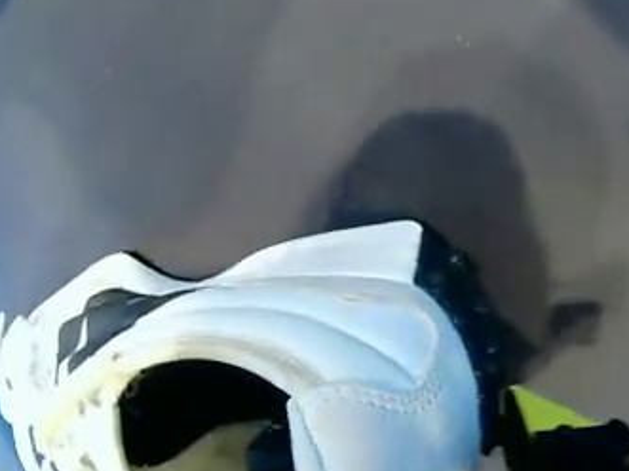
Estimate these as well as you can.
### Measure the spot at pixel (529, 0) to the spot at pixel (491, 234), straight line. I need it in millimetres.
98 mm or so.

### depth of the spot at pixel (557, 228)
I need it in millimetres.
It's about 133 mm away.

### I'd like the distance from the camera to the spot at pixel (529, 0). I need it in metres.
Approximately 0.123 m.

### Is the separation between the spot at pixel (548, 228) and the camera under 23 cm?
yes

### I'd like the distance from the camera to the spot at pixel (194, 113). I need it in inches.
7.0 in, roughly.

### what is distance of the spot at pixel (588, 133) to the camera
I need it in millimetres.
Its depth is about 123 mm.

